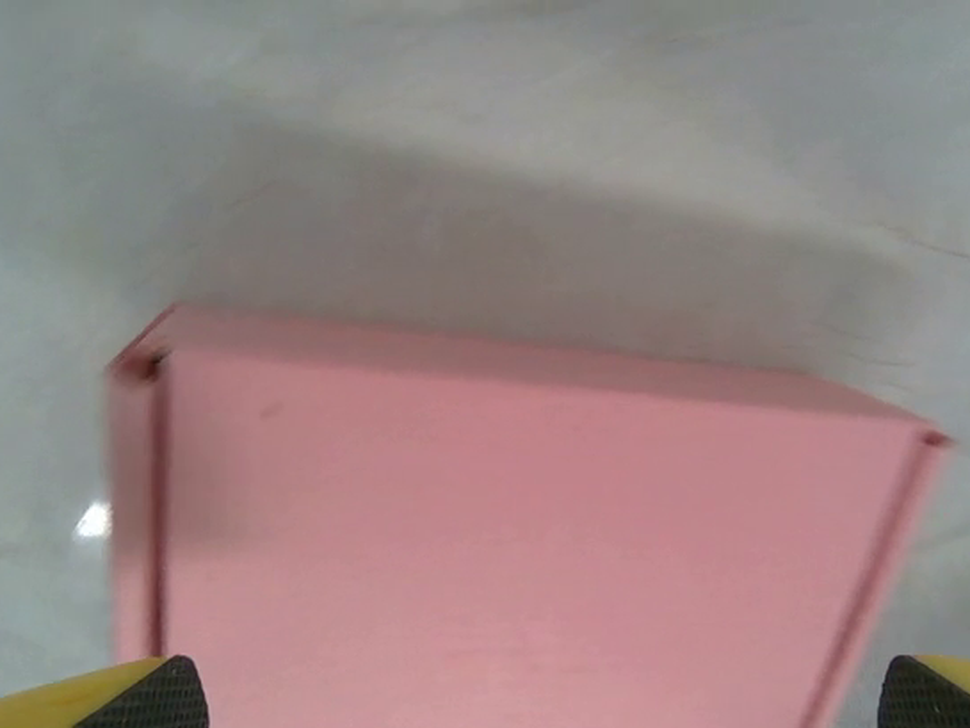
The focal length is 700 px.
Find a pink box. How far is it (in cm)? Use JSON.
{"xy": [476, 582], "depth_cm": 12.4}
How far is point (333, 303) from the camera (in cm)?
13.9
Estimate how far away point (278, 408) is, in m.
0.102
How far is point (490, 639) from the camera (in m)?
0.130
